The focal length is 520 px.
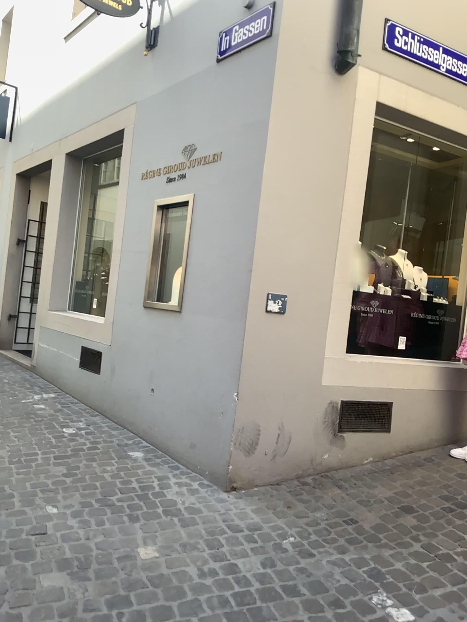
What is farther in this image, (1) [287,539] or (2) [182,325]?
(2) [182,325]

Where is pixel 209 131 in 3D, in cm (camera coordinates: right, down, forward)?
(-17, -122, 355)

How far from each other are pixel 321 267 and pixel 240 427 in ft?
3.72

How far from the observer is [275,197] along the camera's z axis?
3.13 metres

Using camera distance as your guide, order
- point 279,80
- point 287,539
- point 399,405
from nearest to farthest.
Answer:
1. point 287,539
2. point 279,80
3. point 399,405

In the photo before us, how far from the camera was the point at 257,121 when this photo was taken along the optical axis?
10.4ft

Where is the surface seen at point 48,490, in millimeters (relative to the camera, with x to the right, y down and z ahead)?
(-1029, 1006, 2861)

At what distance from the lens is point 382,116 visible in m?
3.60

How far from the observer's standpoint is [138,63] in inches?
181

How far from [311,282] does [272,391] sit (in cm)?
73

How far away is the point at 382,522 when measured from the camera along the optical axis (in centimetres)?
281

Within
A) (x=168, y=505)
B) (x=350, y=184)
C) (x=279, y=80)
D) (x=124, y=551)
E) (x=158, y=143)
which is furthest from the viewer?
(x=158, y=143)

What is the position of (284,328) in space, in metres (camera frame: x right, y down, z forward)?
(0.31, 0.12, 3.22)

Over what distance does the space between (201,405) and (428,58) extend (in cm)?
288

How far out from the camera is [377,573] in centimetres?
235

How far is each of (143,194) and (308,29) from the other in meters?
1.78

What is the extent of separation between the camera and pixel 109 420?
4277 mm

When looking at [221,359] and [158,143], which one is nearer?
[221,359]

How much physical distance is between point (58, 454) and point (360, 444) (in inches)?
80.4

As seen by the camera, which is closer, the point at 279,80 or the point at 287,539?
the point at 287,539

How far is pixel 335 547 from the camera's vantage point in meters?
2.56

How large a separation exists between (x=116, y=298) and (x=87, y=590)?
8.65 ft

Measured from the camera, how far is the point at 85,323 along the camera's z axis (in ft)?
16.3
